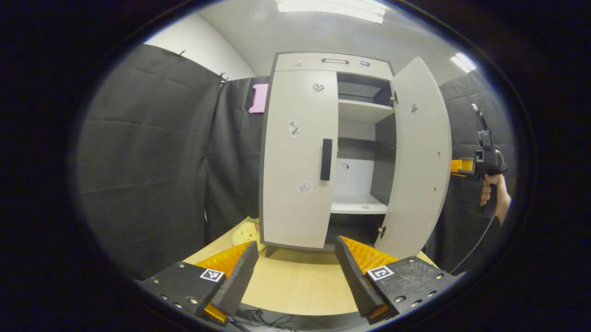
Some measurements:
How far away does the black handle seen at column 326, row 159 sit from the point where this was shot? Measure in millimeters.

492 millimeters

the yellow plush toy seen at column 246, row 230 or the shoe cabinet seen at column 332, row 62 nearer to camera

The shoe cabinet

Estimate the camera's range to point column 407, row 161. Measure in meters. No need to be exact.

0.40 meters

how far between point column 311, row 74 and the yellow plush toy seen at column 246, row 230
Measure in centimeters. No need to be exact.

89 centimeters

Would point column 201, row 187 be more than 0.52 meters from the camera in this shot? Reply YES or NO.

YES

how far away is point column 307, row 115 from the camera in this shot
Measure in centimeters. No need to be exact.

53 centimeters

